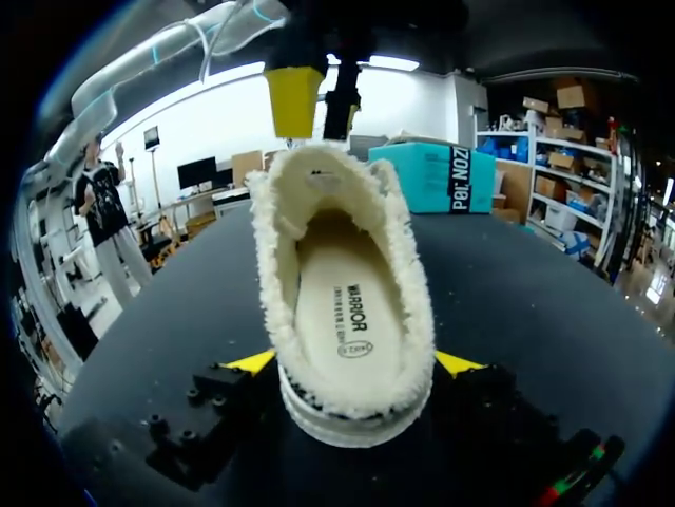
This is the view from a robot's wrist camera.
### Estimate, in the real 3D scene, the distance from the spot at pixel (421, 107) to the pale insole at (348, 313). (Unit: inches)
161.6 in

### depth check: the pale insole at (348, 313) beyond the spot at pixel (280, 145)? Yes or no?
No

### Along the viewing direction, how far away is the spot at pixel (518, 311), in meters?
0.149 m

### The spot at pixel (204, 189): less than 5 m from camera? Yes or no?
Yes

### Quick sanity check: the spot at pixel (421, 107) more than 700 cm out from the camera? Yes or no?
No

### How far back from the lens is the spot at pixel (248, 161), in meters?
1.563 m

